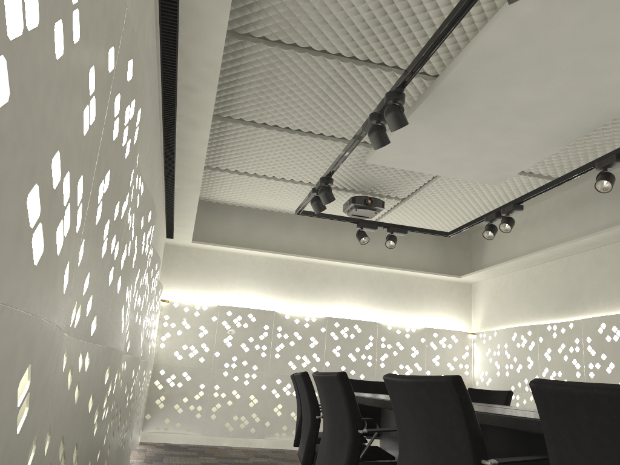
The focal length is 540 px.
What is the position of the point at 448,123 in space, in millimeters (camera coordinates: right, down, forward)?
(775, -610, 2996)

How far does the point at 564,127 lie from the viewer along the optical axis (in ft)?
9.65

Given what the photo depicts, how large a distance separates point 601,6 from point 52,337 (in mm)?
2180

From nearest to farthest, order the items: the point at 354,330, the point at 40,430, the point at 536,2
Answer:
the point at 40,430 < the point at 536,2 < the point at 354,330

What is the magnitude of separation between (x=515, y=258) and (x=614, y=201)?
142 cm

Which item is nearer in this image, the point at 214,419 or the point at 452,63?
the point at 452,63

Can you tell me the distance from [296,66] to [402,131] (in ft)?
2.41

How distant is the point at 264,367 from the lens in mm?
5657

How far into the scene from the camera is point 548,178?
4.53 meters

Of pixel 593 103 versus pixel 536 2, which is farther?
pixel 593 103

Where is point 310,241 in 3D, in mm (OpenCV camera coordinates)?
(4, 102, 6265)

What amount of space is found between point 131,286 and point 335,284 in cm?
434

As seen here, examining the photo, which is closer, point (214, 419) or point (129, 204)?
point (129, 204)

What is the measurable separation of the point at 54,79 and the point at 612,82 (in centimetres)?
257

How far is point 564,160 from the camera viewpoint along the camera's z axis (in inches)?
162

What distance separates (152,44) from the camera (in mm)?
2140

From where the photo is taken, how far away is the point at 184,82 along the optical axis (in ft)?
8.34

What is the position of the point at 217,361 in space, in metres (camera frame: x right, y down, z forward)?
(-0.96, 1.33, 5.55)

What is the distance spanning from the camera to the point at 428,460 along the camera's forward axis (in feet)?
5.08

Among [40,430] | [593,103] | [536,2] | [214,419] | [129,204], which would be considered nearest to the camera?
[40,430]

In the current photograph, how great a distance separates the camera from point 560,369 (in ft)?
15.8

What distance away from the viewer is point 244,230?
6103mm

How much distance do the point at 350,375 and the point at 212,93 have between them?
4.06 meters
